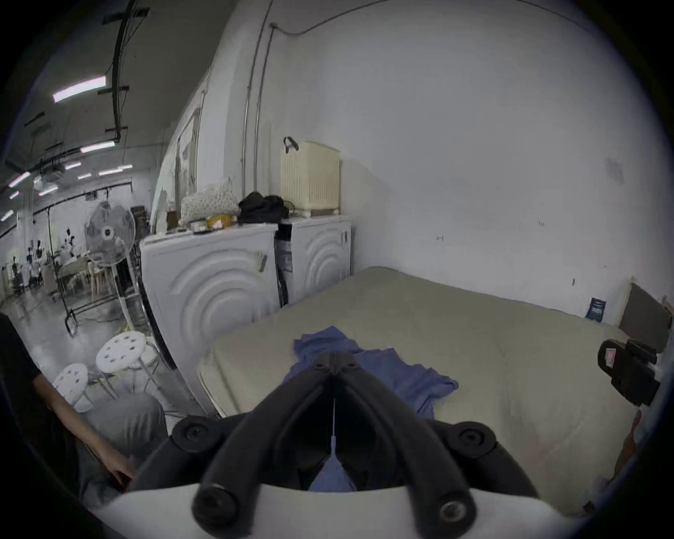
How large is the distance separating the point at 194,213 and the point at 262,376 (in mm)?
732

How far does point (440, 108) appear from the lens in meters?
0.865

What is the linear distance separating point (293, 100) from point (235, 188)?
1.088 meters

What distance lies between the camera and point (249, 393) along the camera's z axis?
406 millimetres

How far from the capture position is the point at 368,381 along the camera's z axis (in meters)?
0.081

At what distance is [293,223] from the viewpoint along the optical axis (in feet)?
2.987

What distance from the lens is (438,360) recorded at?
50.4 cm

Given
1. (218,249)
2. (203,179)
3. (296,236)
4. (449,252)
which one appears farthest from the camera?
(203,179)

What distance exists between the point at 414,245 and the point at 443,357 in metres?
0.863

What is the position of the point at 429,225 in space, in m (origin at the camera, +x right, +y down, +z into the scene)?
(0.580, -0.281, 1.151)

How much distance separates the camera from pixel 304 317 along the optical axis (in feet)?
2.455

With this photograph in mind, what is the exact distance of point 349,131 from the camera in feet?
4.182

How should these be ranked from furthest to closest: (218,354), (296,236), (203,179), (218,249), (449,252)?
1. (203,179)
2. (449,252)
3. (296,236)
4. (218,249)
5. (218,354)

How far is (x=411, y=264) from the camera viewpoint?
50.65 inches

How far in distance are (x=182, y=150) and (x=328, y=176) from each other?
2.464 meters

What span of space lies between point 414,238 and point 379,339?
0.837 m

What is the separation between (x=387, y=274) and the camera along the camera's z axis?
1.224 metres

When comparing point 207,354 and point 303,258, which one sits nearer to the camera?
point 207,354

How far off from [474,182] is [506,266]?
53.5 centimetres

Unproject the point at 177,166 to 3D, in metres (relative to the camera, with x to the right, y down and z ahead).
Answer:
(-2.393, -1.552, 2.079)

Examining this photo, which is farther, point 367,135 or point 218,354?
point 367,135

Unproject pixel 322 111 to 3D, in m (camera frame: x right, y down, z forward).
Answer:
(-0.123, -1.345, 1.338)

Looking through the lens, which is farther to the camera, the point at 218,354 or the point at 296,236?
the point at 296,236
